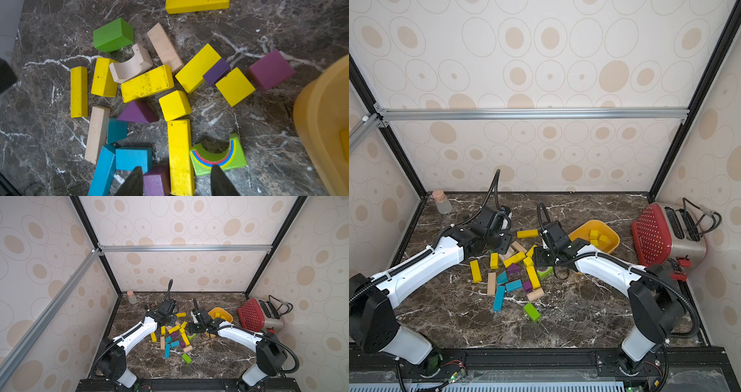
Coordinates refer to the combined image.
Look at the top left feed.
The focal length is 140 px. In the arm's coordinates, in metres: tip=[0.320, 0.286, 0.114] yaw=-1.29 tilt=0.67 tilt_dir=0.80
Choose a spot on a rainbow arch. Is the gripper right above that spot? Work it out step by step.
Rainbow arch: pixel (217, 157)
Spot straight below the gripper: (205, 141)
Offset right in the picture ~ 0.017 m
Offset up in the picture ~ -0.012 m
Picture right, in the arm's axes = (cos(yaw), sin(yaw)) = (cos(-1.29), sin(-1.29)) = (0.277, -0.961)
Picture up, in the arm's axes = (-sin(yaw), cos(yaw)) = (0.961, 0.277)
Move = offset right * picture right + offset up * picture up = 0.017 * (0.277, -0.961) + (-0.012) * (0.961, 0.277) = (-0.007, -0.020) m
Target = tip + move = (0.320, 0.286) + (-0.007, -0.020) = (0.313, 0.266) m
Length of the move = sqrt((-0.007)**2 + (-0.020)**2) = 0.021 m
Lined up (within 0.02 m)? 0.021 >= 0.02, so no
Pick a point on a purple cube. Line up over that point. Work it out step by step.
Purple cube: pixel (156, 183)
Spot straight below the gripper: (205, 141)
Offset right in the picture ~ -0.058 m
Offset up in the picture ~ -0.048 m
Picture right, in the arm's axes = (cos(yaw), sin(yaw)) = (cos(-1.29), sin(-1.29)) = (0.277, -0.961)
Picture up, in the arm's axes = (-sin(yaw), cos(yaw)) = (0.961, 0.277)
Move = offset right * picture right + offset up * picture up = -0.058 * (0.277, -0.961) + (-0.048) * (0.961, 0.277) = (-0.062, 0.042) m
Target = tip + move = (0.320, 0.286) + (-0.062, 0.042) = (0.258, 0.328) m
Length of the move = sqrt((-0.062)**2 + 0.042**2) = 0.075 m
Lined up before the move (within 0.02 m)? 0.075 >= 0.02, so no
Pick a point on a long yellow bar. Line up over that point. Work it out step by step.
Long yellow bar: pixel (180, 157)
Spot straight below the gripper: (205, 141)
Offset right in the picture ~ -0.030 m
Offset up in the picture ~ -0.020 m
Picture right, in the arm's axes = (cos(yaw), sin(yaw)) = (cos(-1.29), sin(-1.29)) = (0.277, -0.961)
Picture up, in the arm's axes = (-sin(yaw), cos(yaw)) = (0.961, 0.277)
Move = offset right * picture right + offset up * picture up = -0.030 * (0.277, -0.961) + (-0.020) * (0.961, 0.277) = (-0.028, 0.023) m
Target = tip + move = (0.320, 0.286) + (-0.028, 0.023) = (0.292, 0.309) m
Length of the move = sqrt((-0.028)**2 + 0.023**2) = 0.036 m
Lined up before the move (within 0.02 m)? 0.036 >= 0.02, so no
